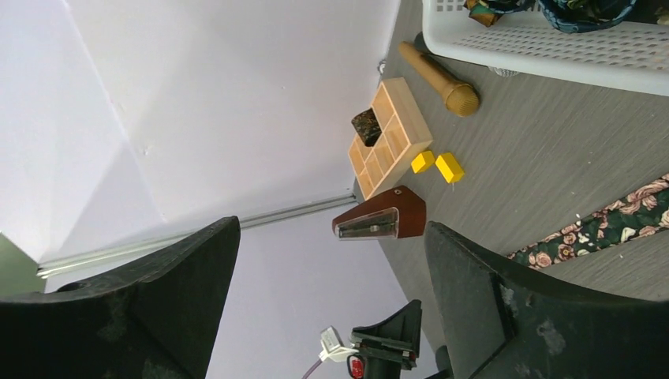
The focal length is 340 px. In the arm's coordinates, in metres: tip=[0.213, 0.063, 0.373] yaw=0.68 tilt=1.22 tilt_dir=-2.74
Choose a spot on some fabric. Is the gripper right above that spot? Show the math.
Fabric: at (633, 219)
Spot straight below the gripper: right of the image
Offset right in the image ~ -0.041 m
Offset up in the image ~ -0.133 m
Image right, in the arm's axes = (cos(yaw), sin(yaw)) = (cos(0.68), sin(0.68)) = (0.778, 0.629)
Image up, in the arm's axes = (-sin(yaw), cos(yaw)) = (-0.629, 0.778)
Move = offset right * image right + offset up * image up = -0.041 * (0.778, 0.629) + (-0.133) * (-0.629, 0.778) = (0.052, -0.129) m
Goal = tip + move = (0.213, 0.063) + (0.052, -0.129) = (0.265, -0.066) m
Distance to move = sqrt(0.052**2 + (-0.129)**2) = 0.139 m
Lined up (within 0.02 m)? 0.139 >= 0.02, so no
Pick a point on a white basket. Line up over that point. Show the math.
White basket: at (616, 57)
Spot straight below the gripper: right of the image
Offset right in the image ~ -0.085 m
Offset up in the image ~ 0.028 m
Image right, in the arm's axes = (cos(yaw), sin(yaw)) = (cos(0.68), sin(0.68)) = (0.778, 0.629)
Image up, in the arm's axes = (-sin(yaw), cos(yaw)) = (-0.629, 0.778)
Move = offset right * image right + offset up * image up = -0.085 * (0.778, 0.629) + 0.028 * (-0.629, 0.778) = (-0.084, -0.032) m
Goal = tip + move = (0.213, 0.063) + (-0.084, -0.032) = (0.129, 0.031) m
Distance to move = sqrt((-0.084)**2 + (-0.032)**2) = 0.090 m
Lined up to begin with (within 0.02 m)? 0.090 >= 0.02, so no
